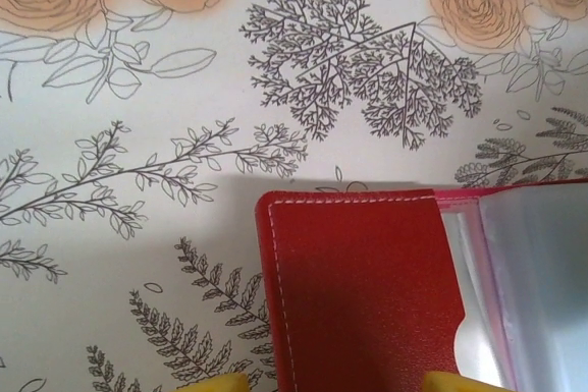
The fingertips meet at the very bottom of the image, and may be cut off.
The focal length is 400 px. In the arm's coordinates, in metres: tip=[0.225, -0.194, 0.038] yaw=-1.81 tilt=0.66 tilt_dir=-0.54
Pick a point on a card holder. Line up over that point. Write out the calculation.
Card holder: at (357, 306)
Where the gripper would land: (333, 387)
Gap right in the picture ≈ 0.008 m
Gap up in the picture ≈ 0.019 m
Picture right, in the arm's axes = (cos(yaw), sin(yaw)) = (cos(-1.81), sin(-1.81)) = (-0.237, -0.972)
Picture up, in the arm's axes = (-sin(yaw), cos(yaw)) = (0.972, -0.237)
Move = gap right * picture right + gap up * picture up = 0.008 * (-0.237, -0.972) + 0.019 * (0.972, -0.237) = (0.017, -0.012) m
New position = tip + move = (0.225, -0.194) + (0.017, -0.012) = (0.242, -0.206) m
Distance to move = sqrt(0.017^2 + (-0.012)^2) = 0.021 m
Lined up before the move (within 0.02 m)? 0.021 >= 0.02, so no
